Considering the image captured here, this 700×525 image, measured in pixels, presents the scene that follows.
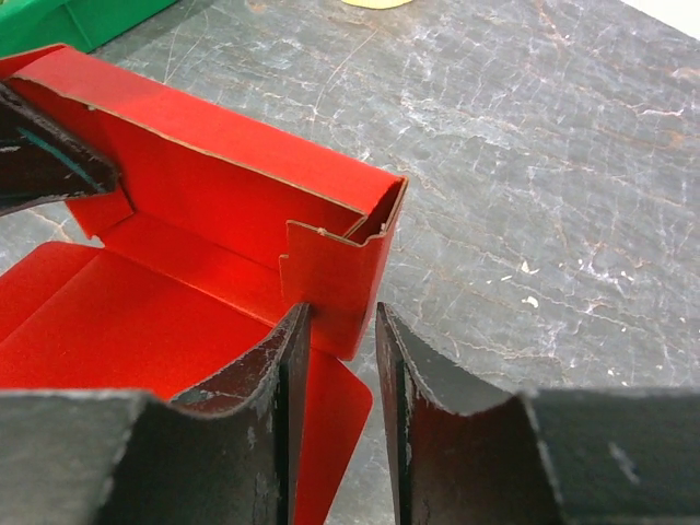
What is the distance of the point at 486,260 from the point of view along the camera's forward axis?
29.9cm

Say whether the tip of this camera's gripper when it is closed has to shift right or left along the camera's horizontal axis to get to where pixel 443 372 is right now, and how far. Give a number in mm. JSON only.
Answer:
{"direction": "right", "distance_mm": 22}

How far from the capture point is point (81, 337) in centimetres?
16.4

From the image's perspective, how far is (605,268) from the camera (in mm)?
303

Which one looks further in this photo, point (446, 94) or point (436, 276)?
point (446, 94)

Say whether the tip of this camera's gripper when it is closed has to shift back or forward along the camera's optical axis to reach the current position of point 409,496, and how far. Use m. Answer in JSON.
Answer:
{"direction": "back", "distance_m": 0.060}

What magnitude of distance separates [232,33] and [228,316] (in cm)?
30.6

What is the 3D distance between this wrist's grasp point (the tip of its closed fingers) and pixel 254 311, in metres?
0.047

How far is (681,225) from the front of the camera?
12.70 inches

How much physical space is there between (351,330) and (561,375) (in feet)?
0.587

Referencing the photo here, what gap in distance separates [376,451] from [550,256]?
7.13 inches

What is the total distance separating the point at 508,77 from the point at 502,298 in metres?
0.210

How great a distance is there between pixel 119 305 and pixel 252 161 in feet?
0.324

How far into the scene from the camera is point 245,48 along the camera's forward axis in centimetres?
36.9

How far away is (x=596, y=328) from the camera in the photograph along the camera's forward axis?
0.932 feet

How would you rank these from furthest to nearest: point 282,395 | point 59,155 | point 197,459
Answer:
point 59,155 > point 282,395 > point 197,459

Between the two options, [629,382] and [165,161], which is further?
[629,382]

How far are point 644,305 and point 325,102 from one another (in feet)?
0.924

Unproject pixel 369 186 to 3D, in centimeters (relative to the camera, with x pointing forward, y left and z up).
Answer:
(12.3, -0.6, 2.2)

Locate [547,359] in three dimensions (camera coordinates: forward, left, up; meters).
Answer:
(0.273, -0.128, -0.062)

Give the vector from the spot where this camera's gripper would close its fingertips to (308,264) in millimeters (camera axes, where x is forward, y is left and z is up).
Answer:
(-15, 10, 18)

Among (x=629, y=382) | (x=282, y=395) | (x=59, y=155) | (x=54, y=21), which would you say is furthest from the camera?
(x=54, y=21)

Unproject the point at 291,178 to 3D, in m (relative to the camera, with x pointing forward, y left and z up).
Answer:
(0.119, 0.016, 0.023)

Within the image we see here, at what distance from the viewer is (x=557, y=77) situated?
37.9cm

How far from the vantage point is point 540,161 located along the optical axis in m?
0.339

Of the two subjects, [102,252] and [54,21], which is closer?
[102,252]

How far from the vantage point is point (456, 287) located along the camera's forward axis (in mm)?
290
